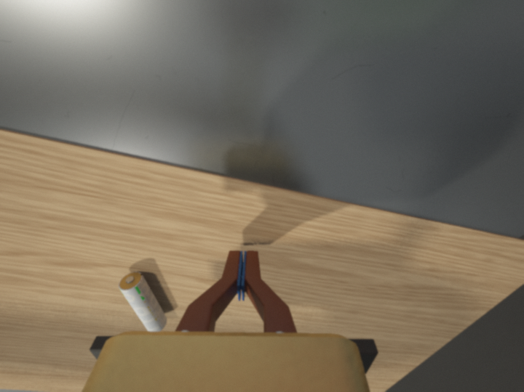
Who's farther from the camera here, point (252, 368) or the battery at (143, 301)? battery at (143, 301)
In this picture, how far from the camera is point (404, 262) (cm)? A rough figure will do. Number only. 17
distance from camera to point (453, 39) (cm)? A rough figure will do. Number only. 10
